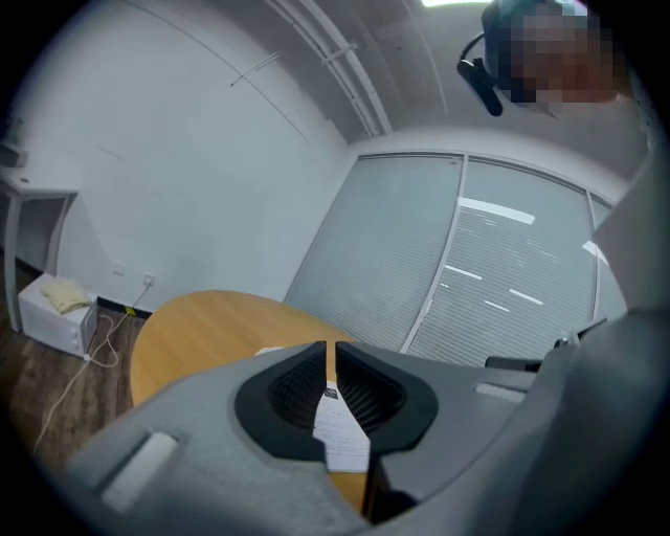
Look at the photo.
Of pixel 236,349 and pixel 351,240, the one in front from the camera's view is pixel 236,349.
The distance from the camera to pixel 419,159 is 119.1 centimetres.
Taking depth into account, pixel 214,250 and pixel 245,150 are 85.9 centimetres apart.
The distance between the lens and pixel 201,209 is 93.3 centimetres.
